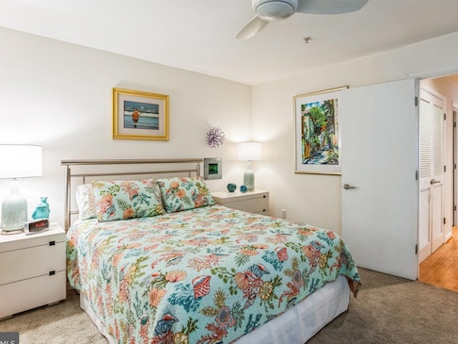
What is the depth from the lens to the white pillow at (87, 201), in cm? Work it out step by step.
Opposite edges: (83, 183), (88, 219)
Real span parallel to the image plane: about 34.9 cm
Apparent span = sqrt((88 - 83)^2 + (219 - 183)^2) = 36 px
Focal length: about 280 px
Distance from the camera = focal length * real span / apparent span = 280 * 34.9 / 36 = 271.4 cm
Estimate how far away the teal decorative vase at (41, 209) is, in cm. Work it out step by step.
Opposite edges: (40, 197), (40, 219)
Real span parallel to the image plane: about 20.2 cm
Apparent span = 219 - 197 = 22 px
Distance from the camera = focal length * real span / apparent span = 280 * 20.2 / 22 = 257.1 cm
